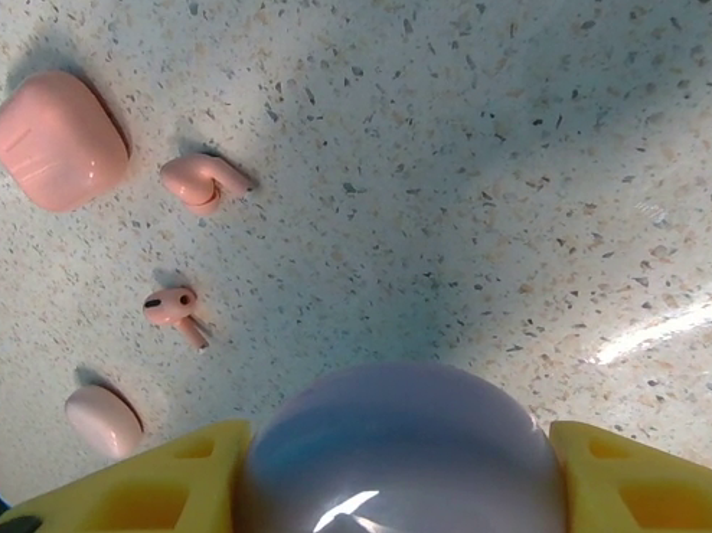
Tell me the distance between the camera and the pale purple charging case at [408, 477]. [centimeters] No need to be exact. Number only.
7
Tell me the distance between the camera and the pink closed case at [58, 139]. [centimeters] No need to be exact. Number only.
20
Tell me the distance between the camera and the surface at [372, 357]. [centimeters] No need to be exact. Number only.
20
Tell me the distance between the camera and the surface at [581, 58]. [centimeters] No need to be exact. Number only.
11
Tell me the distance between the camera and the surface at [231, 173]. [centimeters] No need to be exact. Number only.
18
Tell me the distance between the camera and the surface at [172, 493]. [centimeters] No need to be exact. Number only.
7
Based on this photo, what's the distance between the pale purple charging case at [408, 477] and the pink closed case at [58, 139] in centimeters? No need to be exact. Number only.
18
